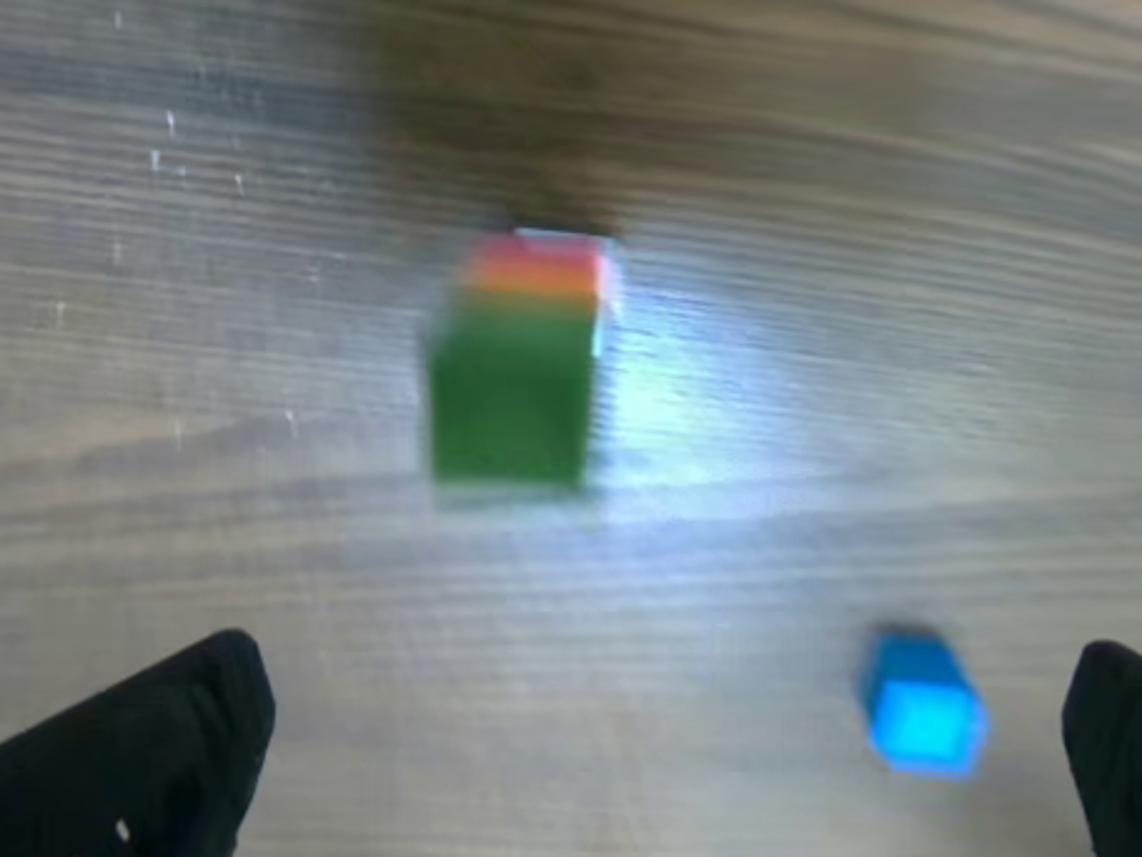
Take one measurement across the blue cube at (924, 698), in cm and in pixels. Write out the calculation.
Real size: about 4.4 cm
Edge pixels: (924, 627), (924, 773)
Size in pixels = 773 - 627 = 146 px
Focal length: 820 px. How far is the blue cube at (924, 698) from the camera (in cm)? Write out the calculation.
Distance from the camera = focal length * real size / size in pixels = 820 * 4.4 / 146 = 24.7 cm
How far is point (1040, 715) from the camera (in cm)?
28.1
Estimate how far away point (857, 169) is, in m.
0.210
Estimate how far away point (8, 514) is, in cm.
24.1
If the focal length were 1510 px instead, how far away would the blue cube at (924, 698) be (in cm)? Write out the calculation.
Distance from the camera = focal length * real size / size in pixels = 1510 * 4.4 / 146 = 45.5 cm
